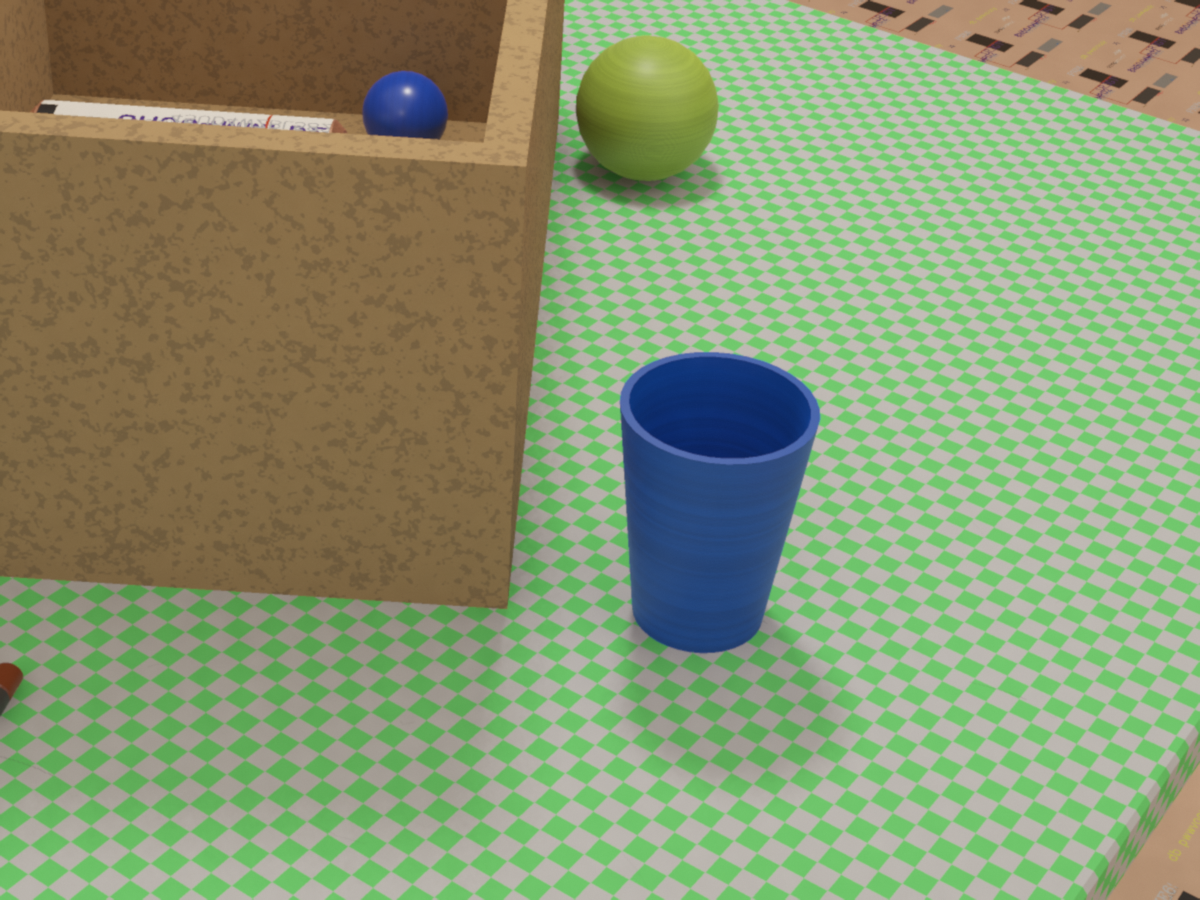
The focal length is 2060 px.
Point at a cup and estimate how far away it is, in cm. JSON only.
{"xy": [709, 504], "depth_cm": 65.2}
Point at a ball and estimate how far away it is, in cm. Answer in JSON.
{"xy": [405, 107], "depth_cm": 94.7}
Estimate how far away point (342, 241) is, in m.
0.629
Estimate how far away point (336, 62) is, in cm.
99.2
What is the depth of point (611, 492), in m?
0.769
